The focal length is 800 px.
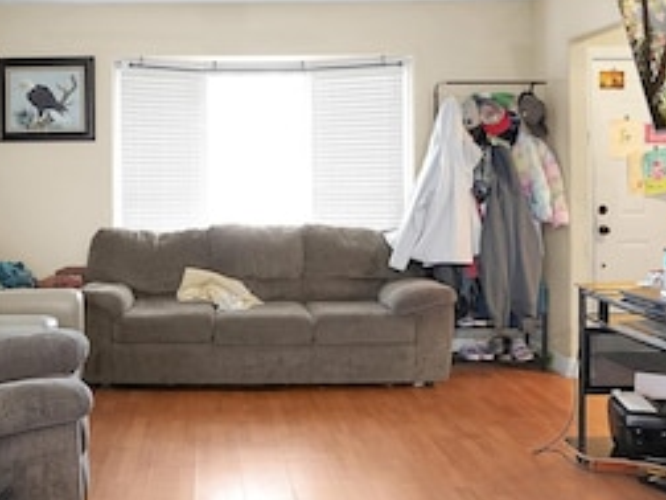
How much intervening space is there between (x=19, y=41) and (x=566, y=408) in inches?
162

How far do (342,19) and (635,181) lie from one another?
2.16 meters

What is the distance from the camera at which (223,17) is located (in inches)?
214

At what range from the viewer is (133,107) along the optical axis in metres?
5.45

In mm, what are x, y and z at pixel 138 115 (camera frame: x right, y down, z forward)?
(-1391, -964, 5471)

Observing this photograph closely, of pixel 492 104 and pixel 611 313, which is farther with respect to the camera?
pixel 492 104

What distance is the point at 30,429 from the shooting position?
2.42 m

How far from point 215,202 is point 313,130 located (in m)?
0.87

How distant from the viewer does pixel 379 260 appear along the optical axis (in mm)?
5435

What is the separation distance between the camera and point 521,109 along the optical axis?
552 cm

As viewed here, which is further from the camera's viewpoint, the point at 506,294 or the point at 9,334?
the point at 506,294

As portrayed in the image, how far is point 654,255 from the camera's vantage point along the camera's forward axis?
18.3ft

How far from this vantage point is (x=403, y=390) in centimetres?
499

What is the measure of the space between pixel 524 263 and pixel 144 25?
2.98 meters

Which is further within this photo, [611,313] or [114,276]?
[114,276]

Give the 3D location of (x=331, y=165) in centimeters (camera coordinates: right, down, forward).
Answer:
(-4, -62, 576)

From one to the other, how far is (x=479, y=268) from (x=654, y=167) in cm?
122

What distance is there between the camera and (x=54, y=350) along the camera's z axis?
3170 mm

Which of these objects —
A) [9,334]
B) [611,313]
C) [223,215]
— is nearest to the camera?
[9,334]

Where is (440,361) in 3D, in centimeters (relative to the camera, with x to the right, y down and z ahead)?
(60, 65, 507)

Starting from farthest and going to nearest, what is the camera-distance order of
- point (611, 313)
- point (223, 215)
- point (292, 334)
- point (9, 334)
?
point (223, 215)
point (292, 334)
point (611, 313)
point (9, 334)

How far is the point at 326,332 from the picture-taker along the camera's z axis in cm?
486

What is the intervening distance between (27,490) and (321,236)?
3.19 meters
